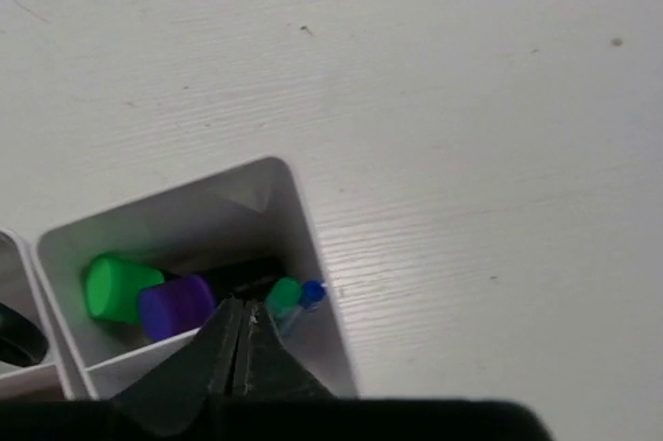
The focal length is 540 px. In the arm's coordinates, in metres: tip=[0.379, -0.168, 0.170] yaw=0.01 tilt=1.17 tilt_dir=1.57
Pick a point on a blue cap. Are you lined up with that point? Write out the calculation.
Blue cap: at (310, 290)
Going straight down, the gripper lands at: (248, 363)
Offset right in the image ~ 0.022 m
Offset up in the image ~ 0.014 m
Image right, in the arm's axes = (cos(yaw), sin(yaw)) = (cos(0.01), sin(0.01)) = (1.000, 0.010)
Image up, in the arm's axes = (-sin(yaw), cos(yaw)) = (-0.010, 1.000)
Move = offset right * image right + offset up * image up = 0.022 * (1.000, 0.010) + 0.014 * (-0.010, 1.000) = (0.022, 0.014) m
Goal = tip + move = (0.379, -0.168) + (0.022, 0.014) = (0.401, -0.154) m
Length of the move = sqrt(0.022**2 + 0.014**2) = 0.026 m
Lined up (within 0.02 m)? 0.026 >= 0.02, so no
